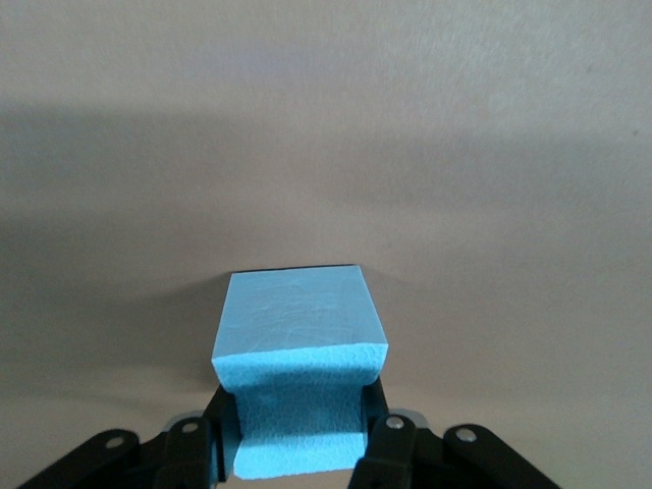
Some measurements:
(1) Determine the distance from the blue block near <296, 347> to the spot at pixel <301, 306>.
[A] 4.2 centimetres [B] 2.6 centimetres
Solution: B
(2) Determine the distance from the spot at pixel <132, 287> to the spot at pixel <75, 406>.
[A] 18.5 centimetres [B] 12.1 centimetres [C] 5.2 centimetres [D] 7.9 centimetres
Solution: D
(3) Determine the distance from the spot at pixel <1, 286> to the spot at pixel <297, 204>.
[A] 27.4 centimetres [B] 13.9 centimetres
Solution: B
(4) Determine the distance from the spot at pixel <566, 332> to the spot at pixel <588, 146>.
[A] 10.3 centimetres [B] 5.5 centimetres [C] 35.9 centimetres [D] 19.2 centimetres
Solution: A
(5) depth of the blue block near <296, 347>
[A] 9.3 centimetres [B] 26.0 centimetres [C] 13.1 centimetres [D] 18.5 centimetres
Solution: C
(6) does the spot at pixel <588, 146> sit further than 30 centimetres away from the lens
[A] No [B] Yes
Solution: A
